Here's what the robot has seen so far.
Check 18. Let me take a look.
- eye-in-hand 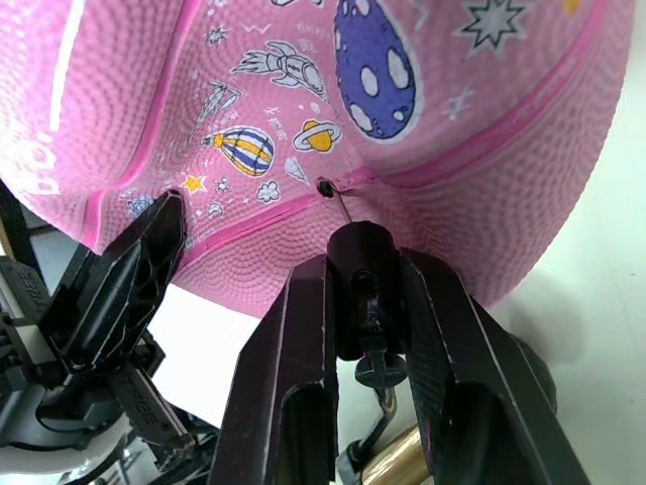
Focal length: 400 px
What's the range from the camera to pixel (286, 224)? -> about 13.9 centimetres
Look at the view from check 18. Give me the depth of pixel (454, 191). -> about 7.4 centimetres
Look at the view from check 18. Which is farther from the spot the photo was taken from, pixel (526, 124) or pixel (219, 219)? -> pixel (219, 219)
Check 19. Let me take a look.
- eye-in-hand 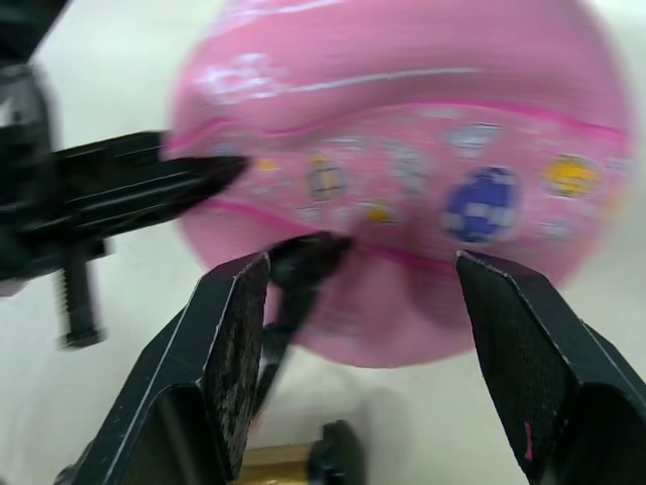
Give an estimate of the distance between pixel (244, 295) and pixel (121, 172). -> about 11.9 centimetres
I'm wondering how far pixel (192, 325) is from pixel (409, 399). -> about 18.2 centimetres
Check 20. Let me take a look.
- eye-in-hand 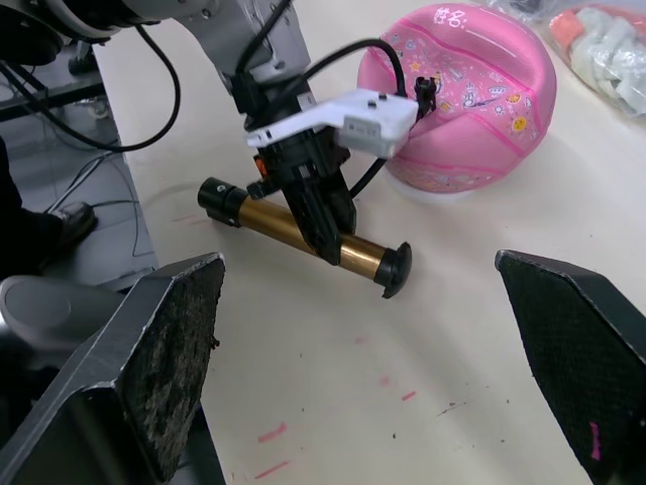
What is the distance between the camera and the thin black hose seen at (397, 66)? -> about 32.2 centimetres
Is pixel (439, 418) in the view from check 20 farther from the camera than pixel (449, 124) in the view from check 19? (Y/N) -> Y
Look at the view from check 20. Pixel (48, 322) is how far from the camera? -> about 38.7 centimetres
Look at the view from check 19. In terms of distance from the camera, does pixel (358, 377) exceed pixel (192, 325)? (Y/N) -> Y
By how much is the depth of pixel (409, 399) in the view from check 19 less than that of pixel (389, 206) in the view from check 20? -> 17.1 centimetres
